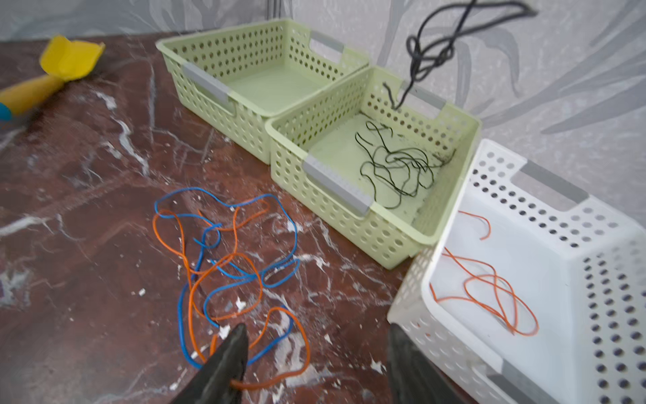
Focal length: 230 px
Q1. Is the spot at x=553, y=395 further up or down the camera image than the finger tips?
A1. down

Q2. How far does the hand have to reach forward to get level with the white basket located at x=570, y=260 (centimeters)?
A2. 20.1 centimeters

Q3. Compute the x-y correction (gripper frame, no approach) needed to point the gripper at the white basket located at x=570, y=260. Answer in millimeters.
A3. right: 369 millimeters, down: 127 millimeters

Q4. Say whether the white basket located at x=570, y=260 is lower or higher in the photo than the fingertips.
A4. higher

